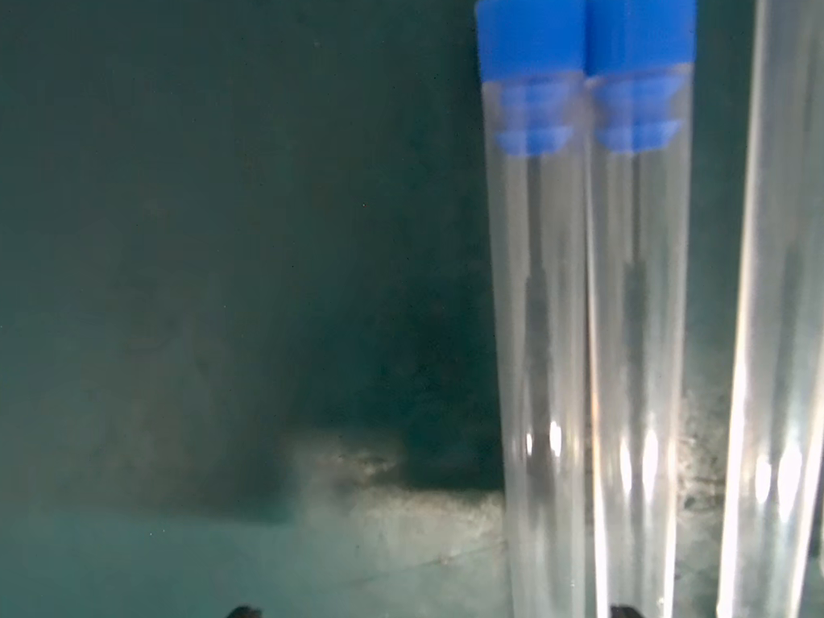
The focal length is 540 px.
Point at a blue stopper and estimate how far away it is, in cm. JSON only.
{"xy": [642, 16], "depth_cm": 7.4}
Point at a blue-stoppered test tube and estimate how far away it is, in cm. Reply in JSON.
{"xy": [529, 19], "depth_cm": 7.7}
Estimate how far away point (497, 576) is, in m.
0.112
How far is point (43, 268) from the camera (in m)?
0.094
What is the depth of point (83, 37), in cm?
8.4
